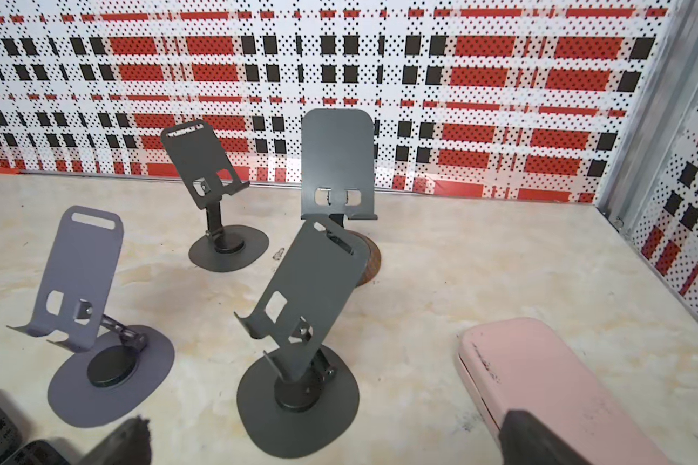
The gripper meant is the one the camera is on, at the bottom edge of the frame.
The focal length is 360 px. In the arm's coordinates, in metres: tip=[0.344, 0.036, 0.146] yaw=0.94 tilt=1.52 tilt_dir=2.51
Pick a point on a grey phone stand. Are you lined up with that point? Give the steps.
Grey phone stand: at (289, 415)
Going straight down, the gripper lands: below the image
Offset right in the image: about -0.023 m
Offset up in the image: about 0.100 m
Image right, in the arm's axes = (cos(yaw), sin(yaw)) = (cos(0.94), sin(0.94)) = (0.590, 0.808)
Image up, in the arm's axes = (-sin(yaw), cos(yaw)) = (-0.808, 0.590)
Move = offset right * image right + offset up * image up = -0.023 * (0.590, 0.808) + 0.100 * (-0.808, 0.590) = (-0.094, 0.040) m
Goal = tip + move = (0.344, 0.036) + (-0.094, 0.040) = (0.250, 0.076) m
Distance to move = sqrt((-0.094)^2 + 0.040^2) = 0.102 m
Lined up (within 0.02 m)? 0.102 >= 0.02, so no
